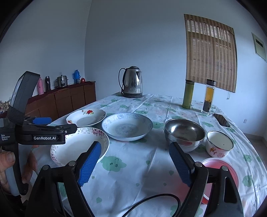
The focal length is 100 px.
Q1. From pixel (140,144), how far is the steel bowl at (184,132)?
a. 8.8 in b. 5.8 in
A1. b

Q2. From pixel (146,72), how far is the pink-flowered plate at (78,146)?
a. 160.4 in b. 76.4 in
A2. b

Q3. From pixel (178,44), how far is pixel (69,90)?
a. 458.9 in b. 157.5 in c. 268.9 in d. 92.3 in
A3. d

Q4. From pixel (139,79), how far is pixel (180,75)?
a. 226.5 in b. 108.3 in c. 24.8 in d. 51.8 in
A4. d

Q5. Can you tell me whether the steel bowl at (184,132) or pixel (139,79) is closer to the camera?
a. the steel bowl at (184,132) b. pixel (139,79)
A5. a

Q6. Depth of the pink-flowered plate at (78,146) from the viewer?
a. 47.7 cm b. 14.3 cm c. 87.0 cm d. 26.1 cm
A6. d

